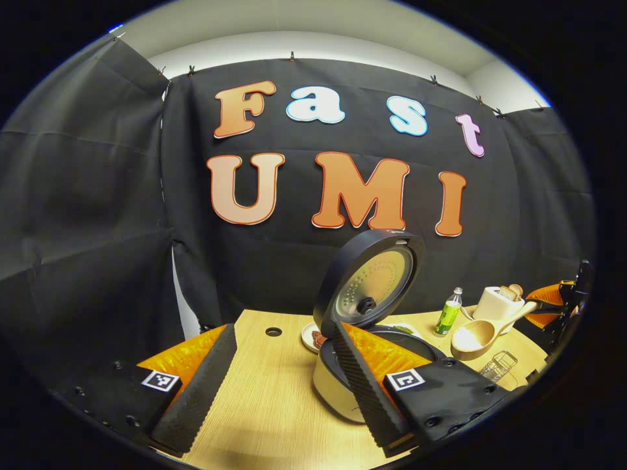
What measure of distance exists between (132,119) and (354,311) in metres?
1.07

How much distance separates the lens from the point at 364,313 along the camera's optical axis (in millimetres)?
384

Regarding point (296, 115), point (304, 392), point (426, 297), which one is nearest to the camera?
point (304, 392)

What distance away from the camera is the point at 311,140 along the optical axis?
709 millimetres

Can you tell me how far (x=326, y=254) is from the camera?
30.80 inches

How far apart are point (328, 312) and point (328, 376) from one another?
0.14 m

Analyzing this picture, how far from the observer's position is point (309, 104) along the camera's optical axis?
686mm

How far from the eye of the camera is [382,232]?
1.065ft

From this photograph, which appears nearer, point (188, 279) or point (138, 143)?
point (138, 143)

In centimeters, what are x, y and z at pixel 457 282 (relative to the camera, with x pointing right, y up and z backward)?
(72.1, -25.5, -82.3)

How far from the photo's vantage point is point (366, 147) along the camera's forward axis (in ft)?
2.36

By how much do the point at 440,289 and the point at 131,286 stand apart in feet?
4.21

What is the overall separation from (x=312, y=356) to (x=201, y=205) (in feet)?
2.58

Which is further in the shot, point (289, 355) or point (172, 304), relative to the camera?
point (172, 304)

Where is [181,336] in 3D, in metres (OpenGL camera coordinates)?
(-0.649, -0.592, -0.781)

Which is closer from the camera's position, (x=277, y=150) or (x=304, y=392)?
(x=304, y=392)

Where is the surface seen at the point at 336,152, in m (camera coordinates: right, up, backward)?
(0.094, 0.344, -0.715)

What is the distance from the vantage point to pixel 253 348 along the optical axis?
51.3 cm

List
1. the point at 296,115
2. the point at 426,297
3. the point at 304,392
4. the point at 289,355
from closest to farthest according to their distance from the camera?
1. the point at 304,392
2. the point at 289,355
3. the point at 296,115
4. the point at 426,297

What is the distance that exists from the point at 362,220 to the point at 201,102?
36.61 inches

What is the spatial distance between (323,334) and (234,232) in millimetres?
597

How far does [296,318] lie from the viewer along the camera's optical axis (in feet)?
2.46

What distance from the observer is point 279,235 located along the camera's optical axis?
0.78m
